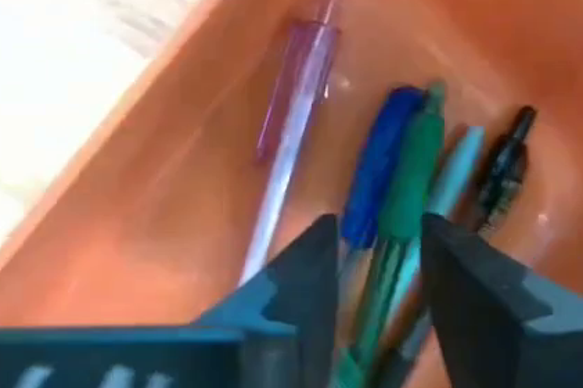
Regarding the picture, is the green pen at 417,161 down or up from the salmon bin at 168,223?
Up
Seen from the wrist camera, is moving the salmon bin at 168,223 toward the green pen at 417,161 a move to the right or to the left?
Right
